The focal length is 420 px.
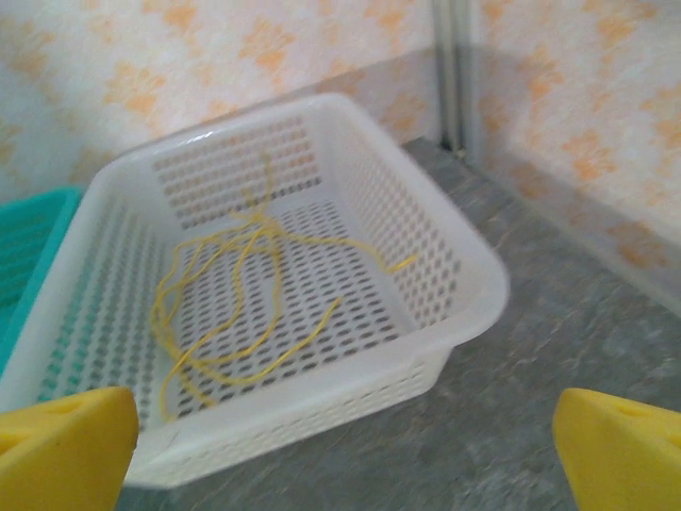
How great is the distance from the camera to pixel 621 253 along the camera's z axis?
38.9cm

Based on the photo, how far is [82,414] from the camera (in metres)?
0.076

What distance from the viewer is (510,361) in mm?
282

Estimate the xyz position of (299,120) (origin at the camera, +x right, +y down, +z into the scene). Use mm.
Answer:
(-48, -140, 444)

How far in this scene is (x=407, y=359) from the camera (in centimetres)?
17.7

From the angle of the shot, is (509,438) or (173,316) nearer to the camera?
(509,438)

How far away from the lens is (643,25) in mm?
294

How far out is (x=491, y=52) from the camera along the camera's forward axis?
0.453 m

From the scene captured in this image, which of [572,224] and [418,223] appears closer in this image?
[418,223]

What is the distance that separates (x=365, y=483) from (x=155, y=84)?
408 mm

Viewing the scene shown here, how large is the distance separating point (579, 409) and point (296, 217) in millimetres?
389

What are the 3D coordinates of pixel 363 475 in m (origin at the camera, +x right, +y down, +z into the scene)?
(0.011, 0.133, 0.246)

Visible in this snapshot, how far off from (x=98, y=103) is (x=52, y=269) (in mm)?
204

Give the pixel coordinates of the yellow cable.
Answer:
(253, 226)

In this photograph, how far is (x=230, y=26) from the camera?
0.414 metres

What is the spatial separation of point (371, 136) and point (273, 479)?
26.3 cm

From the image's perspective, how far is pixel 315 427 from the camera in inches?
9.89

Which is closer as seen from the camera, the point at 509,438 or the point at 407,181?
the point at 509,438
